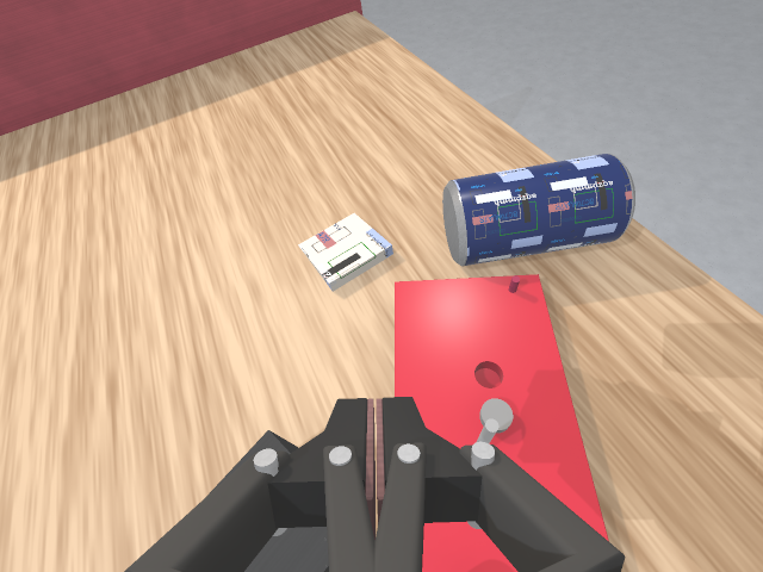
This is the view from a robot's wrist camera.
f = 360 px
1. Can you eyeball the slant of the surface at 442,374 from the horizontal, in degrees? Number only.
0
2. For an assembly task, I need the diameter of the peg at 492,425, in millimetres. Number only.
6
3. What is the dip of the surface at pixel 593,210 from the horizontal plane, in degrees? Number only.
53
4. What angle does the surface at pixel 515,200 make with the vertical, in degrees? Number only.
64
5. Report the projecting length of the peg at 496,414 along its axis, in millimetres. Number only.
8
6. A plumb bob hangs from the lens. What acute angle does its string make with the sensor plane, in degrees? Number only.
56
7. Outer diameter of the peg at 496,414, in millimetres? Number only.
18
